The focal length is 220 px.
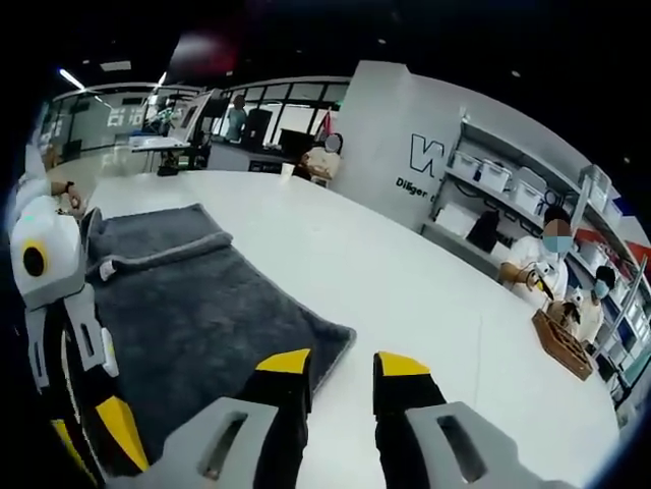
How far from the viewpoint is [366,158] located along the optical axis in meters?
2.711

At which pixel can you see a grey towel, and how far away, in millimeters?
(203,316), 217 millimeters

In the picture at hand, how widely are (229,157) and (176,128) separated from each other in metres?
1.883

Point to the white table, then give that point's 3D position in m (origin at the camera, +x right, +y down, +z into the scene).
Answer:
(407, 275), at (0.181, 0.055, 0.530)

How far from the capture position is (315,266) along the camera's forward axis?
0.421m

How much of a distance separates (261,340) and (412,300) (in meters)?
0.319

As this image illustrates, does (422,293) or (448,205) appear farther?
(448,205)

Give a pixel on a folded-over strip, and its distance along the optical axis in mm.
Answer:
[163, 250], 273 mm

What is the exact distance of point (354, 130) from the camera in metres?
2.668

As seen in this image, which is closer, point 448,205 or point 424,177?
point 448,205

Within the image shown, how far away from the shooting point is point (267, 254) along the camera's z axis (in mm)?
400

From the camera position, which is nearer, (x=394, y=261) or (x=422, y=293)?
(x=422, y=293)

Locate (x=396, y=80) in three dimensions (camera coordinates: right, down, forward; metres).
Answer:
(0.817, -2.389, 2.166)

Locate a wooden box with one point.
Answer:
[565,341]

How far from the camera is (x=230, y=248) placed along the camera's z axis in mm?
364

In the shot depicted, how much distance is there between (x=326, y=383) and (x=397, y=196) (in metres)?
2.772

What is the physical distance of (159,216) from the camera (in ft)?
1.165

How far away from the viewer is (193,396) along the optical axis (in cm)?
12.7

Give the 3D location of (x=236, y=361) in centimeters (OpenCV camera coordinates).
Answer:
(-10.5, 11.1, 18.6)

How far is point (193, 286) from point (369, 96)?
319.4 cm

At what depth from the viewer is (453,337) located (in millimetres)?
347
